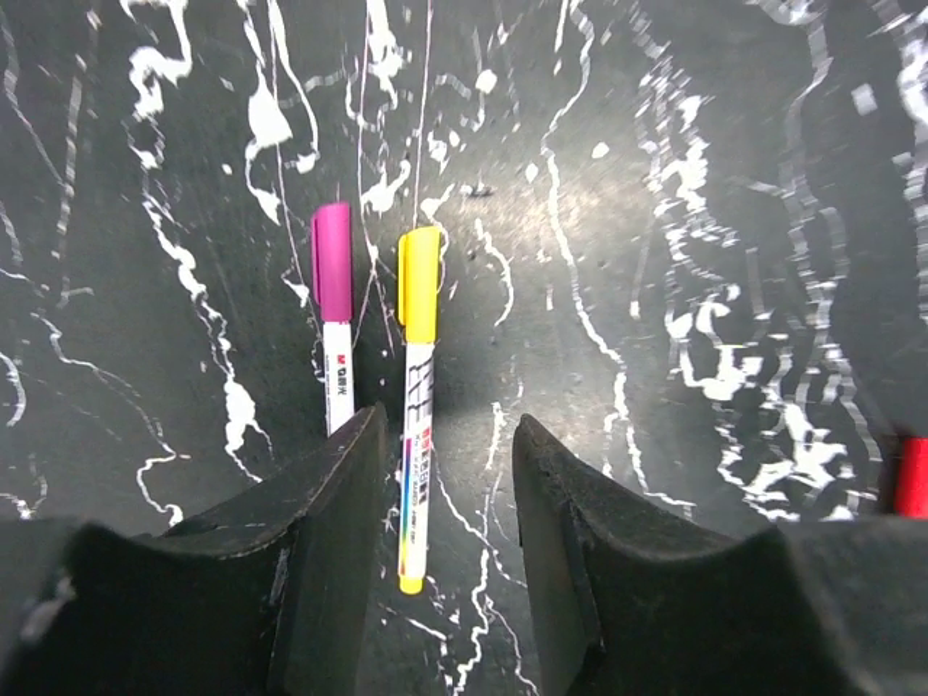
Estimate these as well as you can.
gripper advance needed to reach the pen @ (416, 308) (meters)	0.063
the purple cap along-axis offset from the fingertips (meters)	0.078
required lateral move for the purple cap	left
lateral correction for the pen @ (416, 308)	left
